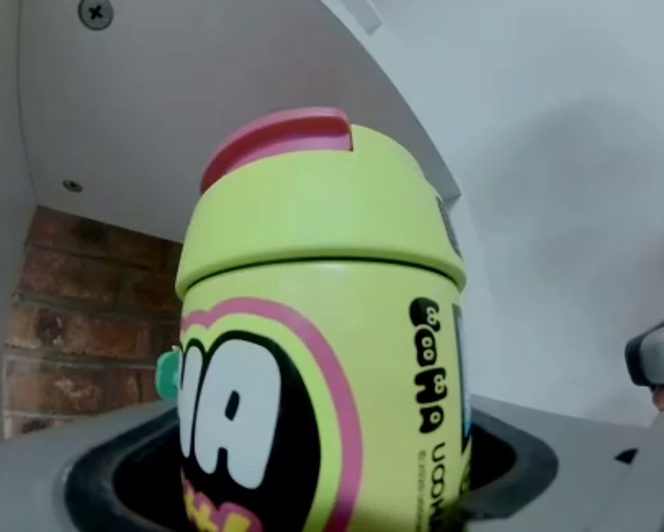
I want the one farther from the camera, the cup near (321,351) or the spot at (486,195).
spot at (486,195)

